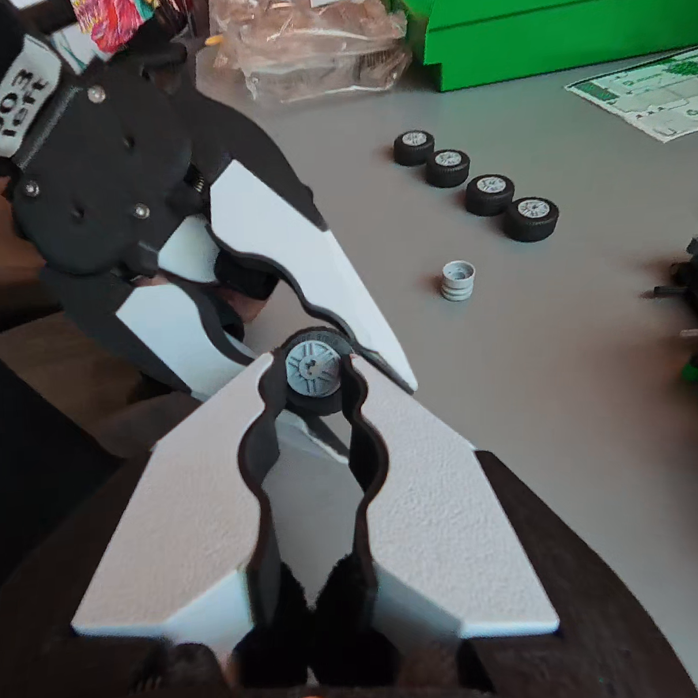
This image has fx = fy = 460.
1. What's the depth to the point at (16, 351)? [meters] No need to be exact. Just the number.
0.36
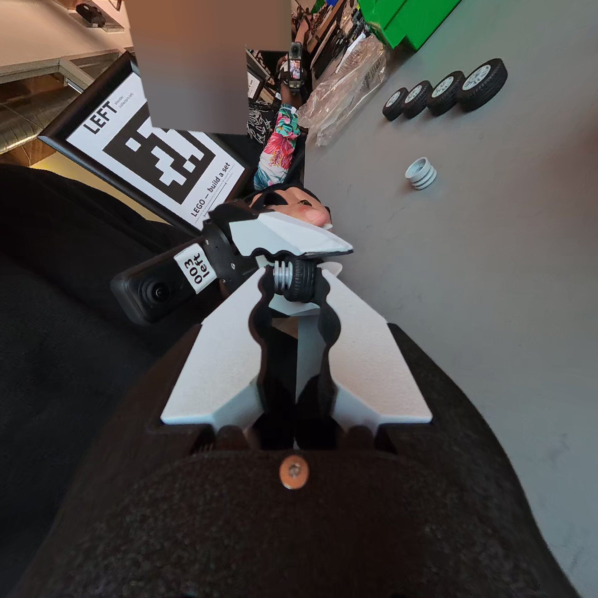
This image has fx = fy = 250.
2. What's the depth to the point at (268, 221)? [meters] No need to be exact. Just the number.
0.15
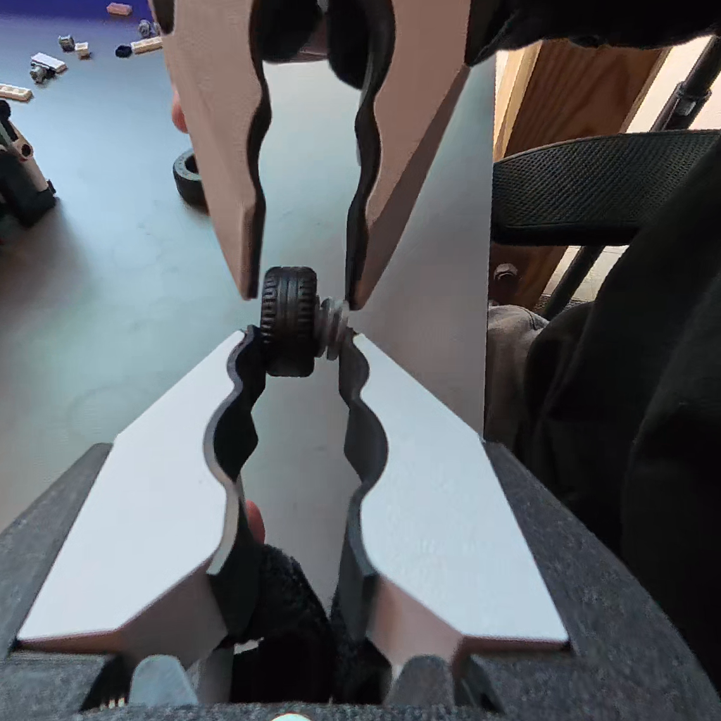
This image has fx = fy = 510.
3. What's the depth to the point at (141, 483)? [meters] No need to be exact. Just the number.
0.08
